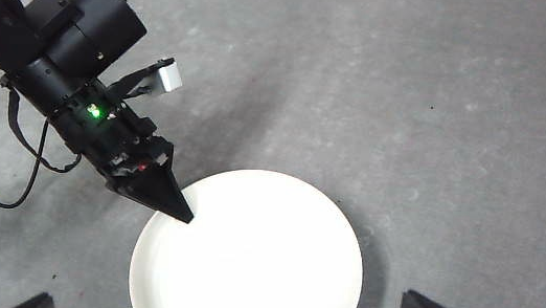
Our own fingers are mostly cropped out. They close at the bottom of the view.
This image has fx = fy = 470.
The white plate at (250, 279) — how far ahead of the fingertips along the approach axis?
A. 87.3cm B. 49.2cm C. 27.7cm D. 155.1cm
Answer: C.
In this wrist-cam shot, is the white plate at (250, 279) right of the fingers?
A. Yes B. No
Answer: A.
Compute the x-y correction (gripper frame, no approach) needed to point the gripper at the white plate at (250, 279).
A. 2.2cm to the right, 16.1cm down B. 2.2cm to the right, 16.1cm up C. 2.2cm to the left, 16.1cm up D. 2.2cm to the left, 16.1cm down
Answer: A.
